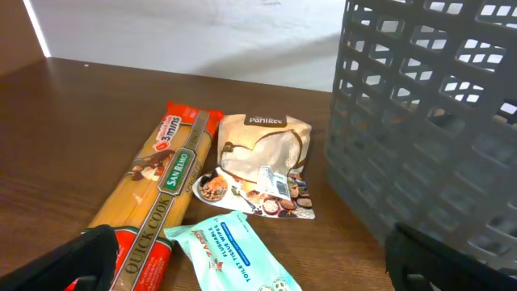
For the fingers to point straight at the teal wipes packet seen at 238,255, how much horizontal and vertical travel is needed?
Options: left: 0.016 meters, up: 0.115 meters | left: 0.016 meters, down: 0.115 meters
-> left: 0.016 meters, down: 0.115 meters
How far in the gripper's pointing direction does the teal wipes packet seen at 238,255 lie beyond the fingertips?
Options: 0.094 meters | 0.635 meters | 0.335 meters | 0.177 meters
-> 0.094 meters
